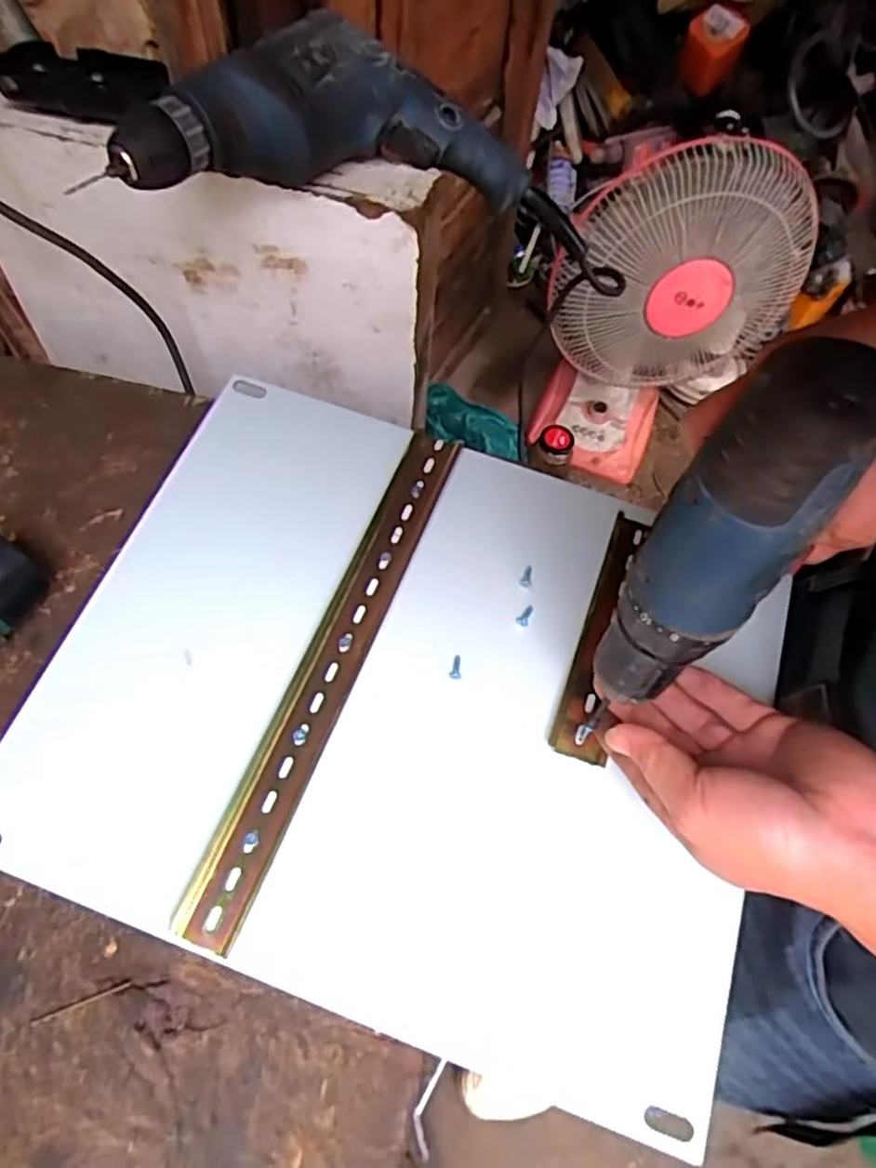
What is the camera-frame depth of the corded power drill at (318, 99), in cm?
44.0
